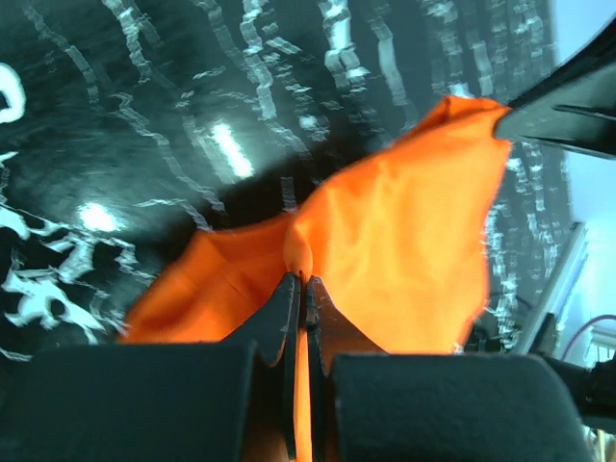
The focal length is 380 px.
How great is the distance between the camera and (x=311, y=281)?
13.3 cm

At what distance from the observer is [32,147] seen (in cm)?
14.3

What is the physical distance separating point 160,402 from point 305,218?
0.126 m

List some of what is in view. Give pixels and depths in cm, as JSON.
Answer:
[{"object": "cloth", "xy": [404, 241], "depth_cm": 20.4}]

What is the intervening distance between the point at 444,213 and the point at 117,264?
0.571 ft

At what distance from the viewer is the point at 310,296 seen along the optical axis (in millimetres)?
116

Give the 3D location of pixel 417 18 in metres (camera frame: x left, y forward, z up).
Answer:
(-0.085, 0.293, 0.170)

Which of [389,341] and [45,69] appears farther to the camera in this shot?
[389,341]

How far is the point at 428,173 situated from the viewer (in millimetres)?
203

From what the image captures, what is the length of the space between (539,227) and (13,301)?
1.920 ft

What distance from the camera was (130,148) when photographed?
16.7 cm

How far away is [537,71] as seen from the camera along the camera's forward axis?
0.463 metres

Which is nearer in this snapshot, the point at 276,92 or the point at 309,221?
the point at 309,221

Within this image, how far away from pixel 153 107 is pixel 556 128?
235 mm

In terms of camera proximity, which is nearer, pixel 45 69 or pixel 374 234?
pixel 45 69

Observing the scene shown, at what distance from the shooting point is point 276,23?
0.209 m

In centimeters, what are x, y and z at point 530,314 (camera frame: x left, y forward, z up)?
(-32.6, 54.8, -11.7)

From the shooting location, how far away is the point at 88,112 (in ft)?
0.507
